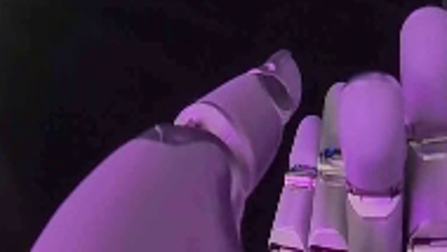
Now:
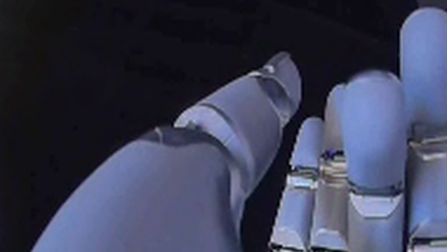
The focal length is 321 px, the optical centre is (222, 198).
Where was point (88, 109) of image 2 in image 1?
[108, 76]
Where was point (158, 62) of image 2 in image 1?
[178, 28]
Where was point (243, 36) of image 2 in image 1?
[262, 2]
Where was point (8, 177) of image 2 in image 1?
[30, 146]
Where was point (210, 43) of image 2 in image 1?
[229, 9]
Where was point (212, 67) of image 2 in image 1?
[232, 32]
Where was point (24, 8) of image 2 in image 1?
out of view
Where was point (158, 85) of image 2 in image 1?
[179, 52]
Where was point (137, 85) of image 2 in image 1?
[157, 52]
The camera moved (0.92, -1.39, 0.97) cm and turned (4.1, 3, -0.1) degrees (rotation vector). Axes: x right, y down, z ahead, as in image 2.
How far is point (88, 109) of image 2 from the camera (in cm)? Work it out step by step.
In image 1: (108, 76)
Lens distortion: too large to triangulate
Estimated depth ≈ 76.4 cm
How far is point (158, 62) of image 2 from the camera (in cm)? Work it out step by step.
In image 1: (178, 28)
Lens distortion: too large to triangulate
Estimated depth ≈ 79.0 cm
